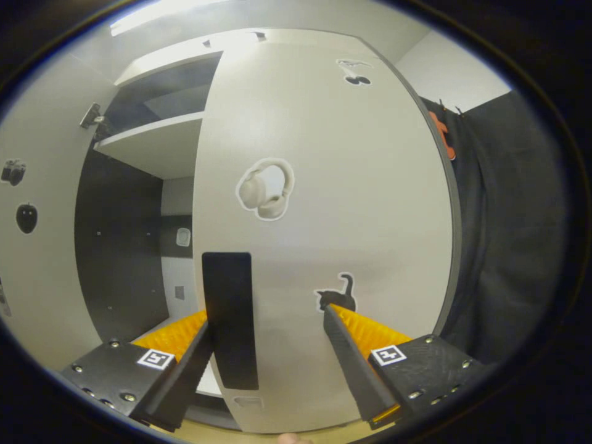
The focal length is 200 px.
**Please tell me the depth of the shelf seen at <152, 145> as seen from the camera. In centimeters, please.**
~23.4 centimeters.

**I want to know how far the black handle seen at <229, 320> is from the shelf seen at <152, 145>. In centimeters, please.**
~31.0 centimeters.

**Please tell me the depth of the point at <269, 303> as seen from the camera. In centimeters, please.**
~12.9 centimeters.

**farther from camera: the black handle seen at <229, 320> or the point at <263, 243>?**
The point at <263, 243>.

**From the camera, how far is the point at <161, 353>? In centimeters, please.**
~5.7 centimeters.

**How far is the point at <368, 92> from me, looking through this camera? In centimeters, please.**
~15.8 centimeters.

